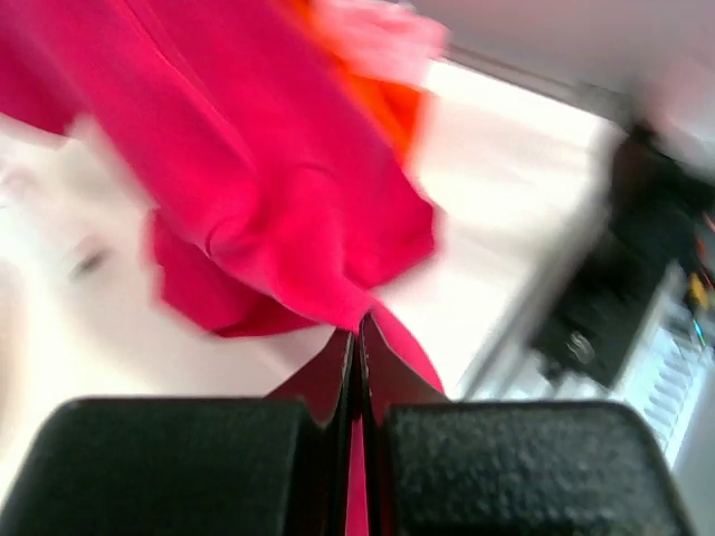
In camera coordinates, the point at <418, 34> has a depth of 24 in.
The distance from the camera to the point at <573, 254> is 15 in.
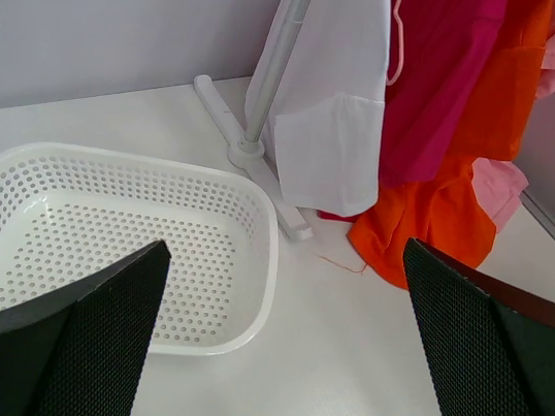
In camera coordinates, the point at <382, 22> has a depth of 14 in.
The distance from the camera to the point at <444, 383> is 4 in.
